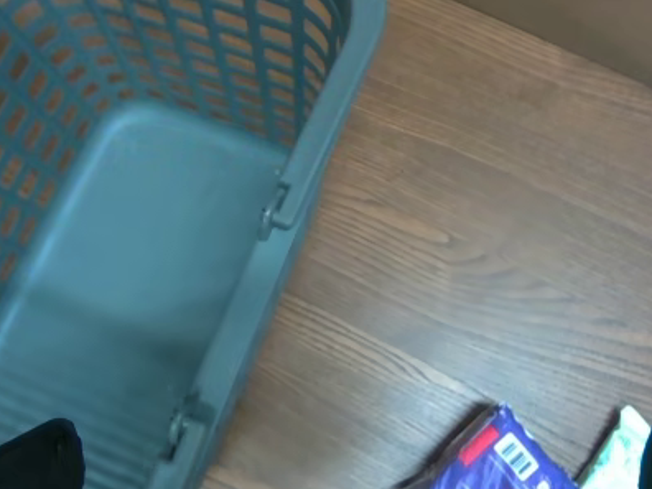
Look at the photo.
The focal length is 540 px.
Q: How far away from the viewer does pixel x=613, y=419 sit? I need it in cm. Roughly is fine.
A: Around 47 cm.
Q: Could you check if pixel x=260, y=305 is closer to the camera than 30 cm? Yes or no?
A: Yes.
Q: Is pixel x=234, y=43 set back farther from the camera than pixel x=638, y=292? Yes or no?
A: No.
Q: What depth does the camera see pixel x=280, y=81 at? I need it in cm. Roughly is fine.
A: Around 41 cm.
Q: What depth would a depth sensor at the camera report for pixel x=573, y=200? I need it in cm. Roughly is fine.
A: Around 53 cm.
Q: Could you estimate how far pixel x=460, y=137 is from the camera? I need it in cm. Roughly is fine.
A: Around 56 cm.
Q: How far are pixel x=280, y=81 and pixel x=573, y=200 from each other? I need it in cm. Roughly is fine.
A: Around 32 cm.
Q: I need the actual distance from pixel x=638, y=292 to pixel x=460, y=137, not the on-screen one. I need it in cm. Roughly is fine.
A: Around 23 cm.
